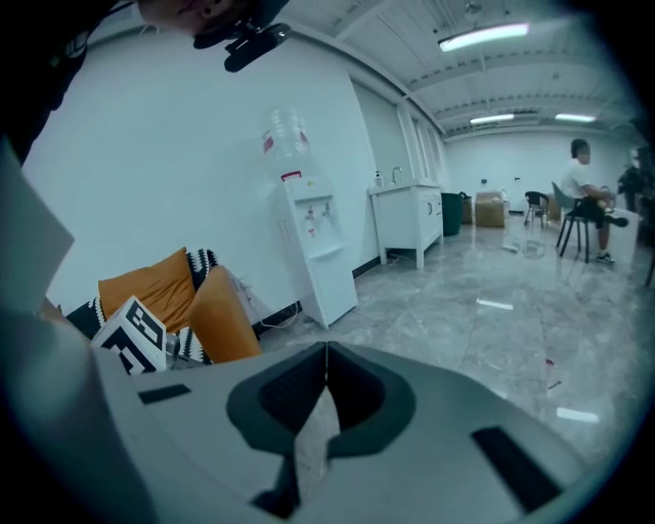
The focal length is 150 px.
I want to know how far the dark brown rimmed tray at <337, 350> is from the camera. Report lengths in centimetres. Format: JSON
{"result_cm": null}
